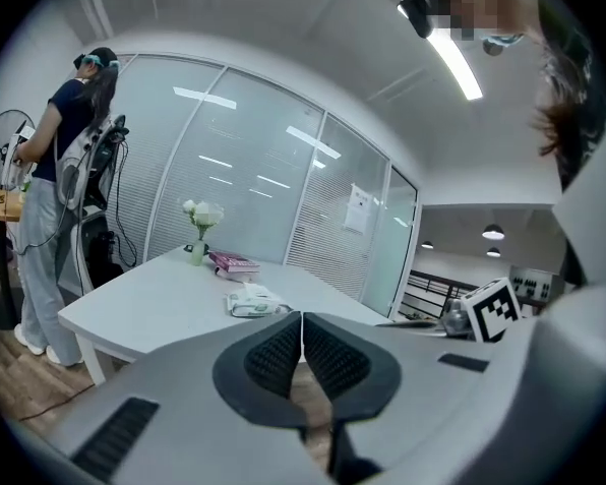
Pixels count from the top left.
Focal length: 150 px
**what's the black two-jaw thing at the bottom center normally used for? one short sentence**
It's a gripper, used for grasping and holding objects.

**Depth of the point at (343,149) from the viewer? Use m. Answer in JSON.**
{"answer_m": 1.50}

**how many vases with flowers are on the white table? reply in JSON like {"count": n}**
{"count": 1}

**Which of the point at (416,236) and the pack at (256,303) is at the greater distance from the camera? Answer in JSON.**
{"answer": "point at (416,236)"}

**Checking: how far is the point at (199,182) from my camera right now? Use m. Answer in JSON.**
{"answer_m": 0.99}

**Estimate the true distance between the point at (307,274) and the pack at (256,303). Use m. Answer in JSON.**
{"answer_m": 0.81}

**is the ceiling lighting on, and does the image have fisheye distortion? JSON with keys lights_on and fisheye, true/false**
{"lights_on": true, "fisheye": true}

